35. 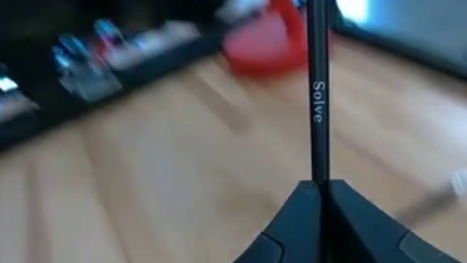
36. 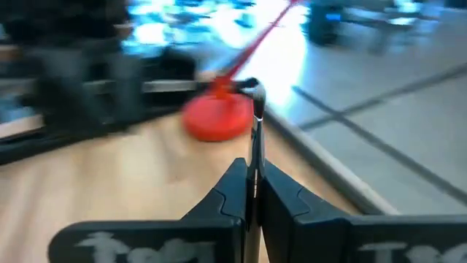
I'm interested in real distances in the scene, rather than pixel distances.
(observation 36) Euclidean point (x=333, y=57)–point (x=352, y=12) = 819 millimeters.
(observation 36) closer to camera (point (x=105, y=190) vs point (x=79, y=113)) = Point (x=79, y=113).
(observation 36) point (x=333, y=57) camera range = 2806 millimeters.
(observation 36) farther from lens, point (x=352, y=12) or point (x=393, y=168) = Point (x=352, y=12).
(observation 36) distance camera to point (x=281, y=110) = 2033 millimeters.
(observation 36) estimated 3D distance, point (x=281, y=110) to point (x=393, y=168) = 922 millimeters.
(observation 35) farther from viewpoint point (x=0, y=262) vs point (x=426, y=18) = Point (x=426, y=18).
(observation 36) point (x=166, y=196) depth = 353 millimeters.
